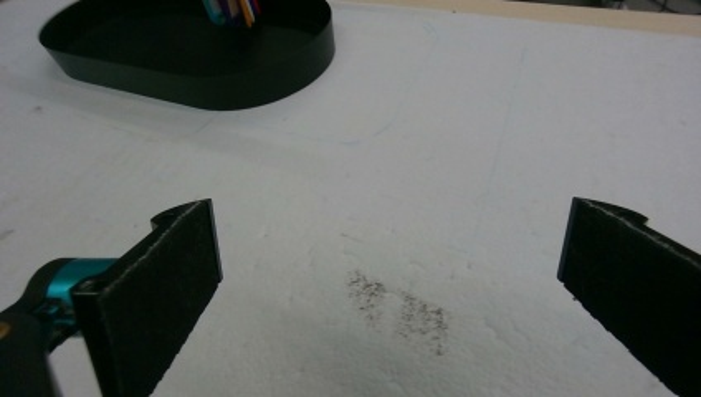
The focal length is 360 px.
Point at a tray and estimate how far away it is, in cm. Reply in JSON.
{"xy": [205, 88], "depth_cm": 26.4}
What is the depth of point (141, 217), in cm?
21.8
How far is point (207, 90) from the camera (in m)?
0.266
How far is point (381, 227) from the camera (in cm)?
19.6
